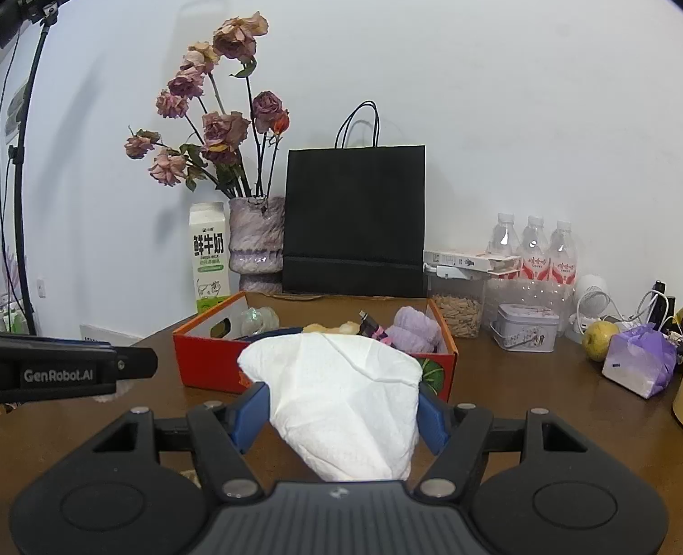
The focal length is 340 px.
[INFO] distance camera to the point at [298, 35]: 25 inches
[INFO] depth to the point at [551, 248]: 22 inches
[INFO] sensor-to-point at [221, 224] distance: 24 inches
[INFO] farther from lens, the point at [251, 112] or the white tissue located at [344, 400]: the point at [251, 112]
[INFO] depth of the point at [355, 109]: 25 inches
